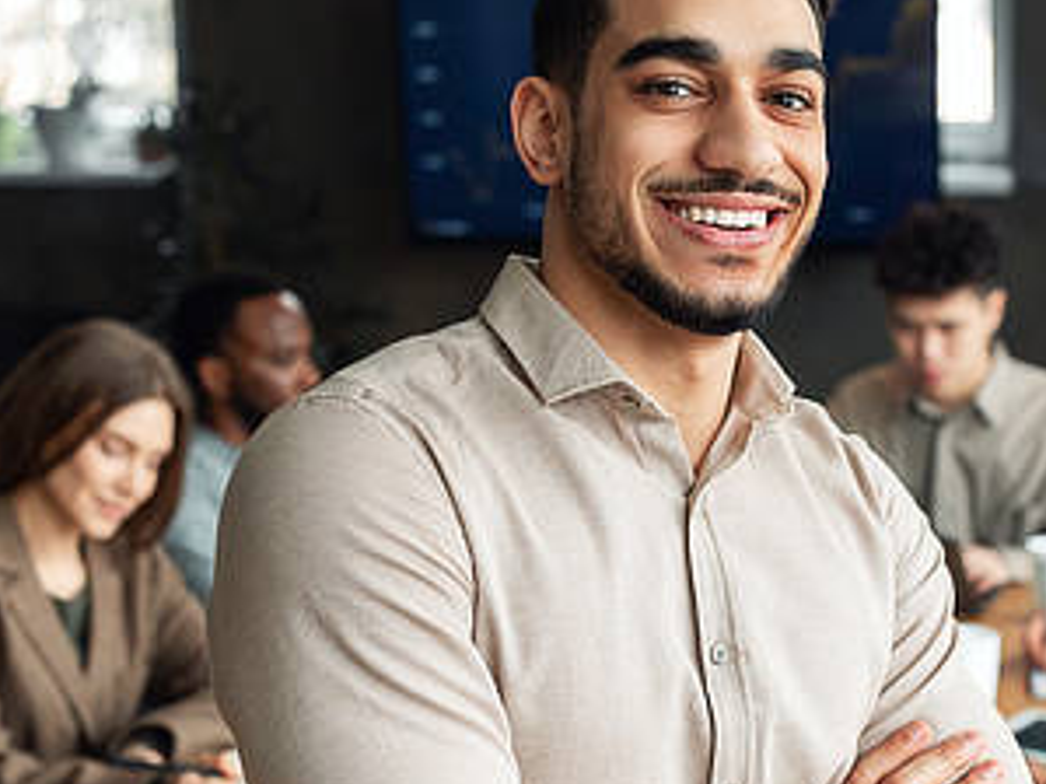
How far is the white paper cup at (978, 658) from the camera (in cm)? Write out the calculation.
Edges: (987, 626), (987, 698)
True size ~ 9.1 cm
Size in pixels = 698 - 626 = 72 px
Focal length ~ 2000 px
Distance from the camera = focal length * true size / size in pixels = 2000 * 9.1 / 72 = 252.8 cm
